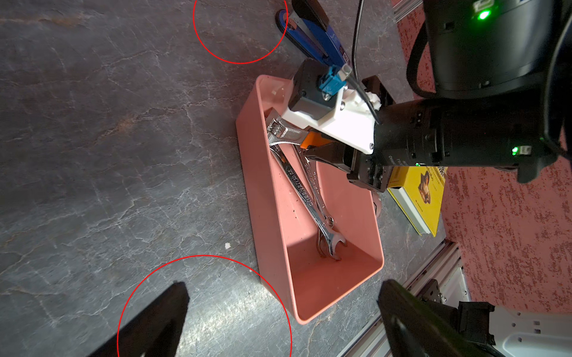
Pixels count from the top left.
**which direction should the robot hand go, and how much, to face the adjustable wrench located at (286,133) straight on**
Right 0.4 cm; up 1.6 cm

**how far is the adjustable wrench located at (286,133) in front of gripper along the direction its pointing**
20.2 cm

